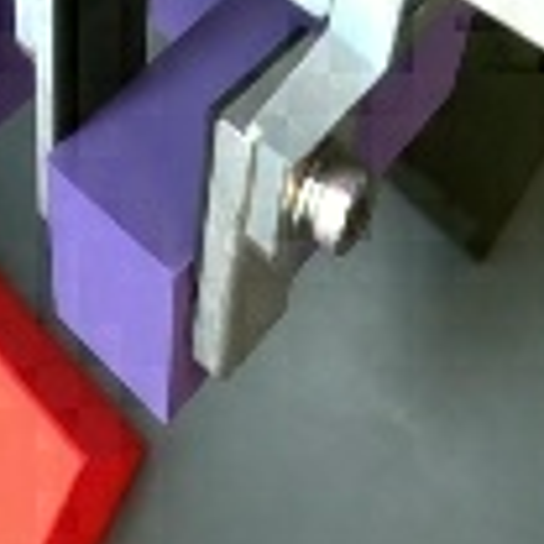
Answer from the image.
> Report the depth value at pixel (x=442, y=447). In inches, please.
12.0 inches
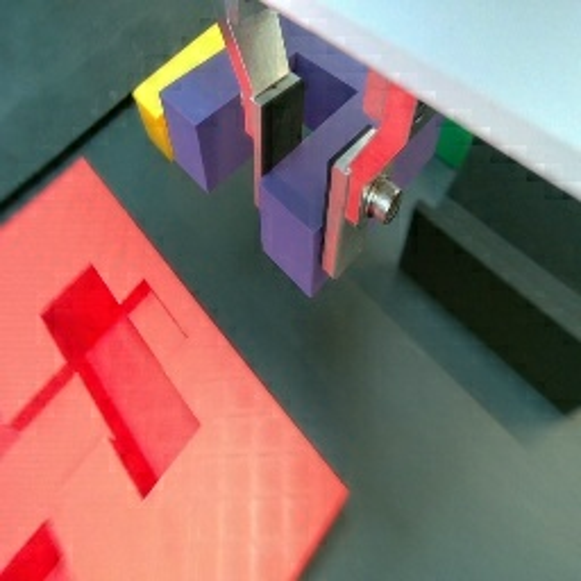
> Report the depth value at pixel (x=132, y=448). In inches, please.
7.7 inches
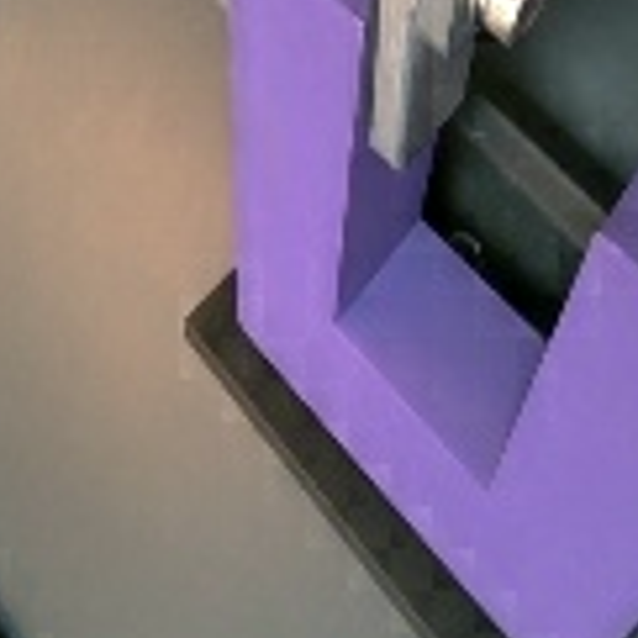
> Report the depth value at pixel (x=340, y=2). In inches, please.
4.8 inches
